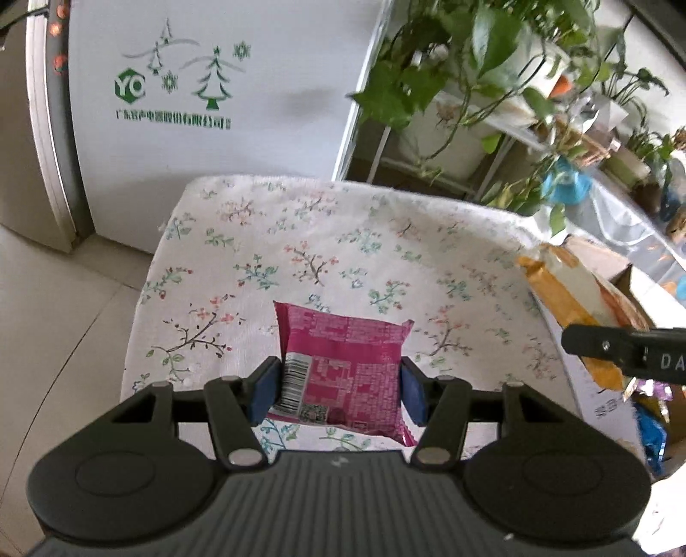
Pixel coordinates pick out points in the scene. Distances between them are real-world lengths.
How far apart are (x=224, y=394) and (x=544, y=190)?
1.917 ft

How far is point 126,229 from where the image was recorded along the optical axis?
0.537 m

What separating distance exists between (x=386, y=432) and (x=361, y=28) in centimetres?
36.6

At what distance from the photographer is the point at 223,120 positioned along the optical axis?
35.9 centimetres

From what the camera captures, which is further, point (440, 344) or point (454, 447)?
point (440, 344)

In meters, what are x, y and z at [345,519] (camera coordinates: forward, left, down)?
(0.043, -0.001, 0.039)

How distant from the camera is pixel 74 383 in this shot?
0.381 meters

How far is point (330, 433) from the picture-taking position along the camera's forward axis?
187 mm

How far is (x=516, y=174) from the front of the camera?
47.1 cm

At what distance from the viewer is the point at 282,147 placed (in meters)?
0.379

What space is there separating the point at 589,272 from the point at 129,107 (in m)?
0.570

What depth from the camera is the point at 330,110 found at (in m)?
0.337

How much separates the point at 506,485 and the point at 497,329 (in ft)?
0.896

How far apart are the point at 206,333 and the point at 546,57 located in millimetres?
465

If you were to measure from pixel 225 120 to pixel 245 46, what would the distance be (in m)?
0.105

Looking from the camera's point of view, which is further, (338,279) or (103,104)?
(103,104)

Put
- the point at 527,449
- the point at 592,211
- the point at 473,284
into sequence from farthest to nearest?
the point at 592,211, the point at 473,284, the point at 527,449

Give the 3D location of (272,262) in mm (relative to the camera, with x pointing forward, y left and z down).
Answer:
(280, 60, -22)

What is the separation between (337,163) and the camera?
39.0cm

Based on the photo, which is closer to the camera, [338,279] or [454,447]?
[454,447]

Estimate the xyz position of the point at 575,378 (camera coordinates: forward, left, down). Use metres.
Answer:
(0.253, -0.242, 0.094)

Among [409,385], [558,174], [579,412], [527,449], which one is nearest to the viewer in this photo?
[527,449]

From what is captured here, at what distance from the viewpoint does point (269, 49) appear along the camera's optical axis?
28.6cm
